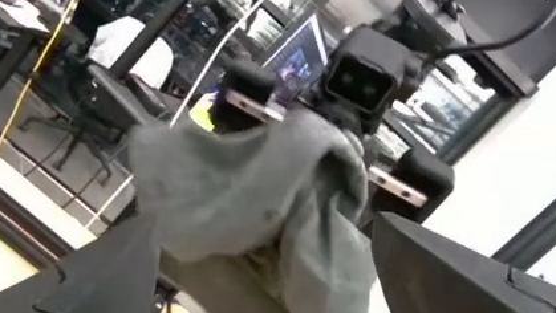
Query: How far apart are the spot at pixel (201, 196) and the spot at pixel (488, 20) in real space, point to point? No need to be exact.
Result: 3.3 m
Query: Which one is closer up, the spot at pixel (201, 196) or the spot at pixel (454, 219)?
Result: the spot at pixel (201, 196)
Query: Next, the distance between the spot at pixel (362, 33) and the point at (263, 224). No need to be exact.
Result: 0.2 m
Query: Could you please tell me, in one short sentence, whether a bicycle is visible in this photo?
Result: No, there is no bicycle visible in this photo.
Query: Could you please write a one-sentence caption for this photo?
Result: A piece of grey-green fabric hangs in front of black robotic equipment in a cluttered workspace.
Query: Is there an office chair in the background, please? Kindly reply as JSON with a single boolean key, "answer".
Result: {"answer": true}
